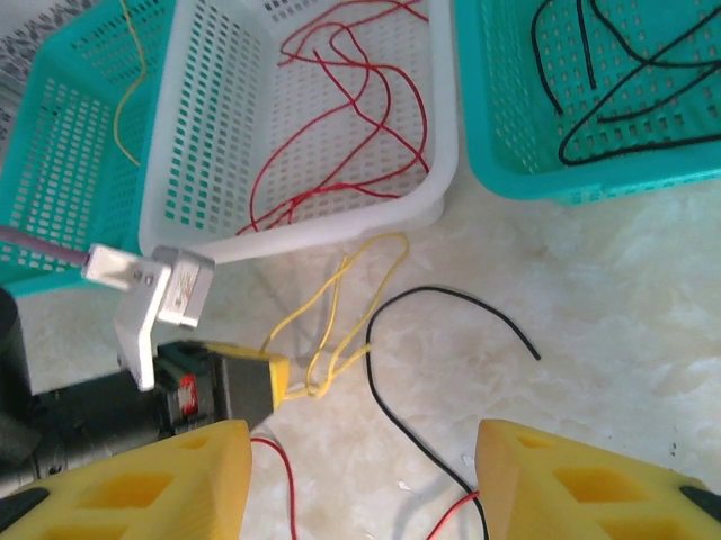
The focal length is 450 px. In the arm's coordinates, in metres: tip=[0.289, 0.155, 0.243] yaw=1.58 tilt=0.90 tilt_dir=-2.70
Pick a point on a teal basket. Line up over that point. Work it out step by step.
Teal basket: at (516, 132)
Where the gripper would land: (528, 433)
Gap right in the picture ≈ 0.025 m (as if seen from straight overhead; perspective puts the point's pixel left of the landing spot)
Gap up in the picture ≈ 0.189 m
Picture right, in the arm's axes = (cos(yaw), sin(yaw)) = (cos(1.58), sin(1.58)) = (-0.009, 1.000)
Picture up, in the arm's axes = (-sin(yaw), cos(yaw)) = (-1.000, -0.009)
Move = gap right × picture right + gap up × picture up = 0.025 × (-0.009, 1.000) + 0.189 × (-1.000, -0.009) = (-0.189, 0.023) m
New position = tip + move = (0.289, 0.155) + (-0.189, 0.023) = (0.100, 0.178) m
Length of the move = √((-0.189)² + 0.023²) = 0.190 m
Lined up already (within 0.02 m)? 0.190 ≥ 0.02, so no
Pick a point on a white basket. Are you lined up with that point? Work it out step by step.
White basket: at (201, 177)
Where the gripper would land: (528, 433)
Gap right in the picture ≈ -0.248 m
Gap up in the picture ≈ 0.223 m
Picture right, in the arm's axes = (cos(yaw), sin(yaw)) = (cos(1.58), sin(1.58)) = (-0.009, 1.000)
Picture up, in the arm's axes = (-sin(yaw), cos(yaw)) = (-1.000, -0.009)
Move = gap right × picture right + gap up × picture up = -0.248 × (-0.009, 1.000) + 0.223 × (-1.000, -0.009) = (-0.221, -0.250) m
New position = tip + move = (0.289, 0.155) + (-0.221, -0.250) = (0.068, -0.095) m
Length of the move = √((-0.221)² + (-0.250)²) = 0.334 m
Lined up (within 0.02 m)? 0.334 ≥ 0.02, so no
